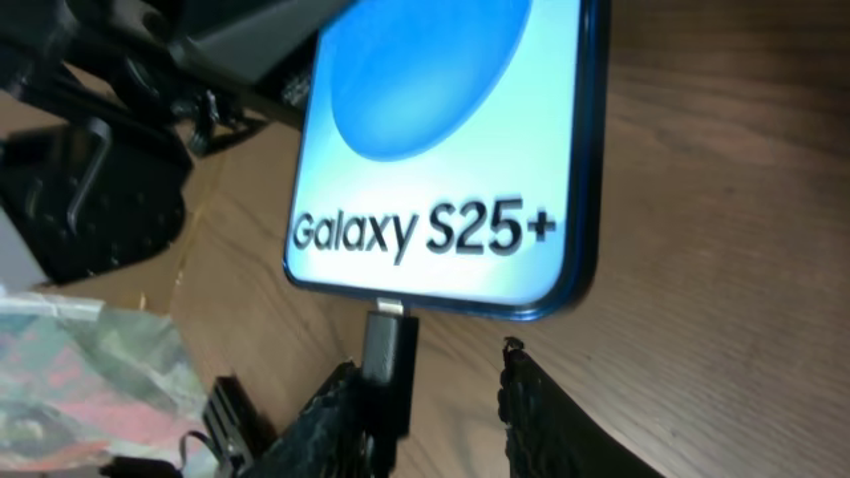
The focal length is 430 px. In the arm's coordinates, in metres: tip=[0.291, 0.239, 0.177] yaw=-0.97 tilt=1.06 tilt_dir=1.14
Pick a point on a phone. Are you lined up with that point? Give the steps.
Phone: pixel (444, 219)
Spot straight below the gripper: (667, 415)
Error right in the image: about 0.028 m (measured parallel to the ground, though from here the point appears left of the landing spot)
Error up in the image: about 0.025 m
Image right, in the arm's axes = (cos(yaw), sin(yaw)) = (cos(-0.97), sin(-0.97)) = (0.565, -0.825)
Image up, in the arm's axes = (-sin(yaw), cos(yaw)) = (0.825, 0.565)
Move = error right * image right + error up * image up = 0.028 * (0.565, -0.825) + 0.025 * (0.825, 0.565) = (0.036, -0.009) m
Target = tip + move = (0.291, 0.239) + (0.036, -0.009) = (0.327, 0.230) m
Distance to move = sqrt(0.036^2 + (-0.009)^2) = 0.037 m
Lined up (within 0.02 m)? 0.037 >= 0.02, so no
